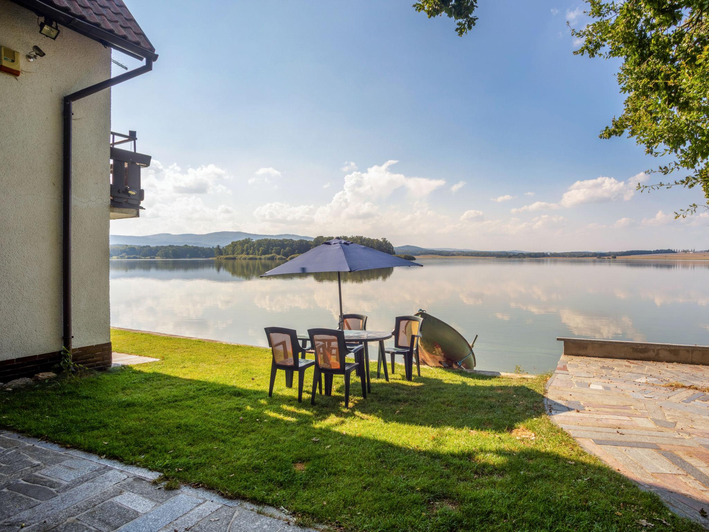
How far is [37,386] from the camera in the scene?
4602 mm

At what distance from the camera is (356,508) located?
7.88 feet

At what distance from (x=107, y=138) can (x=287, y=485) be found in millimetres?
5621

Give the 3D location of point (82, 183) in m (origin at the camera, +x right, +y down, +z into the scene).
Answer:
(-3.83, -1.17, 5.32)

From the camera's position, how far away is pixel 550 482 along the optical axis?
109 inches

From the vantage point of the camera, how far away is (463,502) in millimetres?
2484

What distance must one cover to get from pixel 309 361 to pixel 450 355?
3.68 m

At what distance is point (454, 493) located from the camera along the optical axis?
2.57 m

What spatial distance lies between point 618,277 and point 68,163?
55.4m

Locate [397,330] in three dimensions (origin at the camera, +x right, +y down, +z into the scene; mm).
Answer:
(713, 1059, 6199)

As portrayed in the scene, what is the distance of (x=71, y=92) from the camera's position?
5199 mm

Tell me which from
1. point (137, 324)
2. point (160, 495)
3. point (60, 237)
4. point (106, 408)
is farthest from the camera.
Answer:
point (137, 324)

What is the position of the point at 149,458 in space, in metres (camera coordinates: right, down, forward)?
(-1.60, 1.50, 2.94)

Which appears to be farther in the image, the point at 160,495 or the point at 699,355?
the point at 699,355

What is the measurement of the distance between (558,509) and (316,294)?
952 inches

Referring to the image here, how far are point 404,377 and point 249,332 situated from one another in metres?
8.92

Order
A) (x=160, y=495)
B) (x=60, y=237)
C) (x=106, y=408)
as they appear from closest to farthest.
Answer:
(x=160, y=495) < (x=106, y=408) < (x=60, y=237)

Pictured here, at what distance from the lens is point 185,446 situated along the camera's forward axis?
3.19m

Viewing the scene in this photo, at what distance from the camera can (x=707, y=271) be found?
6512 cm

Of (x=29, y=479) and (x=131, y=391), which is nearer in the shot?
(x=29, y=479)

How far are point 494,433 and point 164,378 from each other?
4.46 meters

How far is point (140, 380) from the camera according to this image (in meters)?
5.22

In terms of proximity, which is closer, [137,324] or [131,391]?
[131,391]
